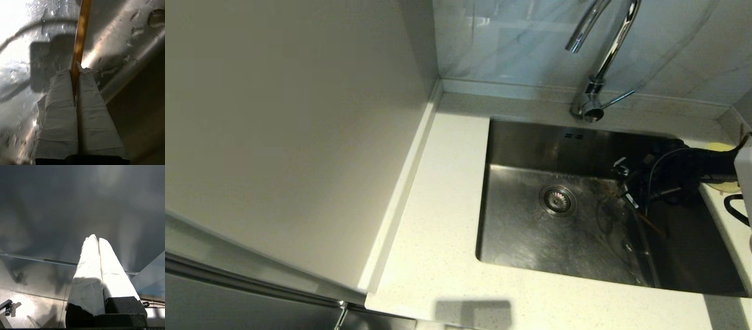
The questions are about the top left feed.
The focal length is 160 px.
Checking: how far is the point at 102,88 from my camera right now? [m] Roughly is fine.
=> The camera is 0.19 metres from the point at 102,88.
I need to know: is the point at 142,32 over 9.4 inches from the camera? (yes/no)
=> No.
